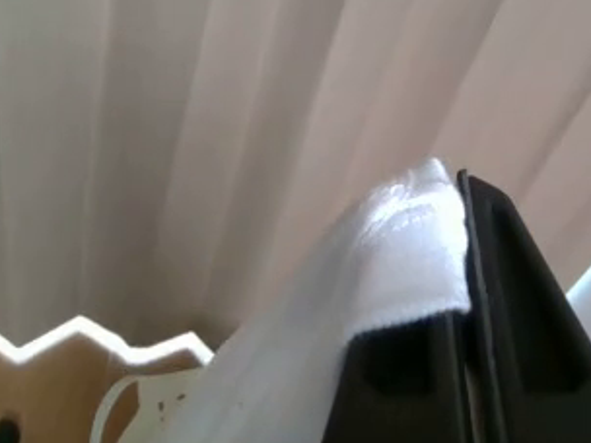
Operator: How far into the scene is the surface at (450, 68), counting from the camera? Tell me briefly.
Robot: The depth of the surface at (450, 68) is 32.3 in.
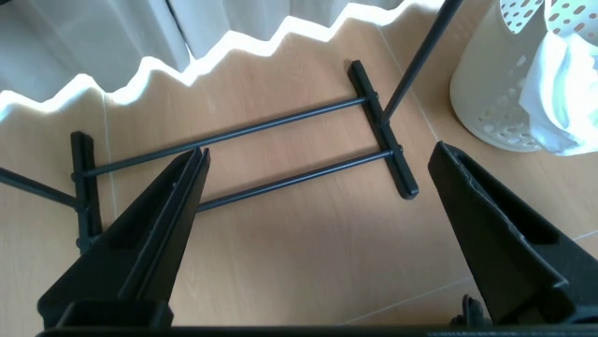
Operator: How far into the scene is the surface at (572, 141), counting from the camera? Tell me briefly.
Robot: The depth of the surface at (572, 141) is 19.5 in.
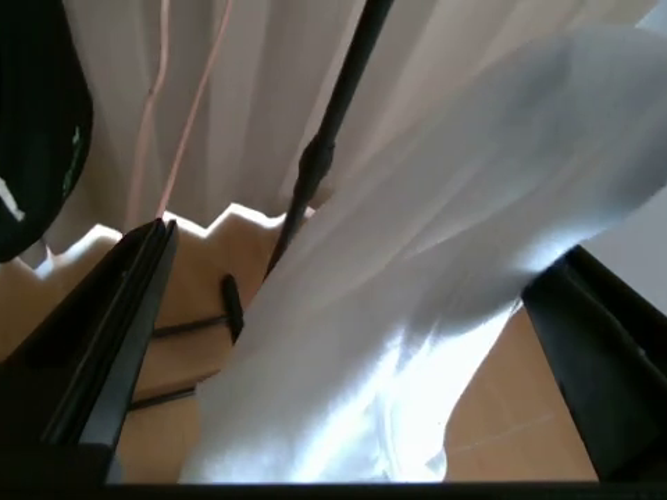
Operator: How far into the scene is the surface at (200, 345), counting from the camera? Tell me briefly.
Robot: The depth of the surface at (200, 345) is 47.1 in.
